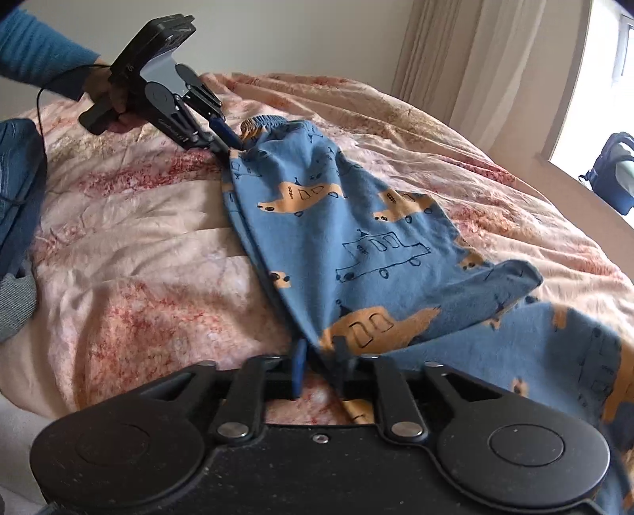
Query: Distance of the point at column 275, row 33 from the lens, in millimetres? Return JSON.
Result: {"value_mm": 1505}
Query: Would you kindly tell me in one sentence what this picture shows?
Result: The picture shows two black gripper devices, one of them held by a person, at a blue vehicle-print garment laid out on a bed.
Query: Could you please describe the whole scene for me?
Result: A blue garment printed with orange and outlined vehicles lies on a bed covered with a pale pink, reddish-patterned cloth. A black gripper is in the foreground, and a person's hand at the upper left holds another black gripper-like device by the garment's end. A curtain and a bright window are in the background, with a dark blue item near the sill.
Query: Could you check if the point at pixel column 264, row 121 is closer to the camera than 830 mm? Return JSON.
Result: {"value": true}
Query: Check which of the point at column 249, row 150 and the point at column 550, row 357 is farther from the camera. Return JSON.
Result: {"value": "point at column 249, row 150"}
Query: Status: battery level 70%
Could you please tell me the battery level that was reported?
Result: The reported battery level is 70%.
